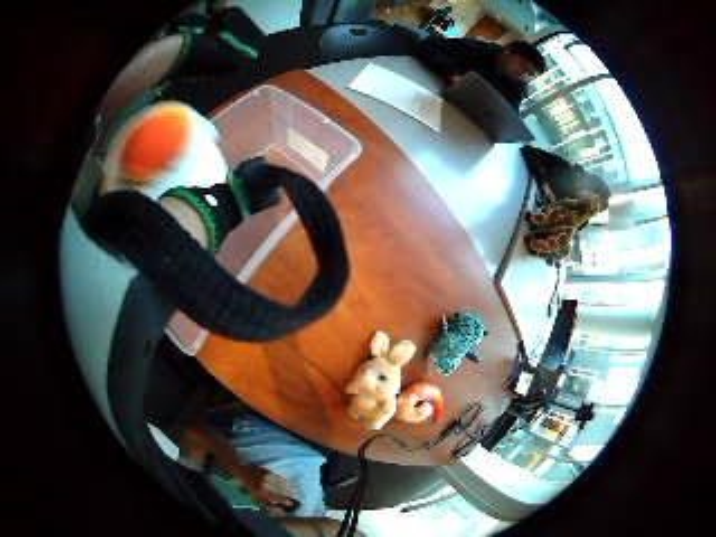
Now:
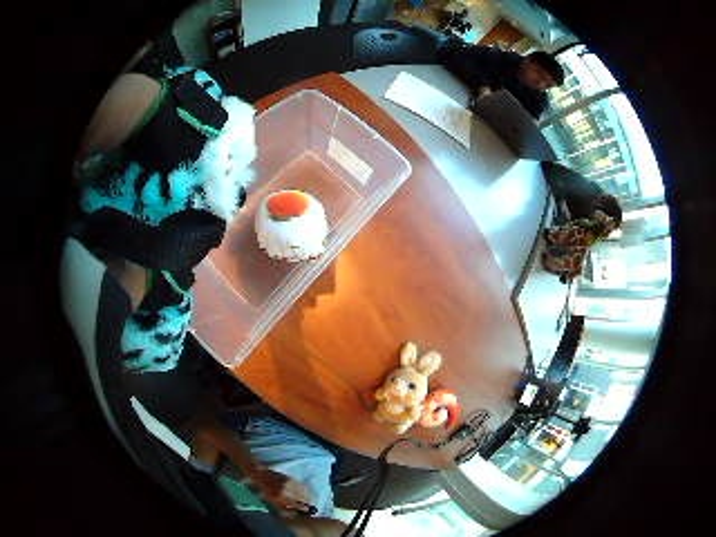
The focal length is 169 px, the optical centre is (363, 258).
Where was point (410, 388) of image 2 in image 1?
[380, 380]
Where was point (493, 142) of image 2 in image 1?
[466, 127]
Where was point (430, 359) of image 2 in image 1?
[403, 348]
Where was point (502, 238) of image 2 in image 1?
[480, 221]
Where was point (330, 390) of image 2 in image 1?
[300, 384]
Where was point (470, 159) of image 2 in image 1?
[442, 145]
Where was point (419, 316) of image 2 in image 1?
[390, 303]
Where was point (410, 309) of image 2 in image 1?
[379, 296]
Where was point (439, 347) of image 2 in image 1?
[416, 336]
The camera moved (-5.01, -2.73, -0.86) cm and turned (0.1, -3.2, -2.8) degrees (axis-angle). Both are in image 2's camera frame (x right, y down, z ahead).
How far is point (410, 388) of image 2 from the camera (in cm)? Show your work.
In image 1: (380, 380)
Lens distortion: too large to triangulate
Depth ≈ 25.7 cm
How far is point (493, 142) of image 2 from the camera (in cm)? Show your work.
In image 1: (466, 127)
Lens distortion: too large to triangulate
Depth ≈ 43.2 cm
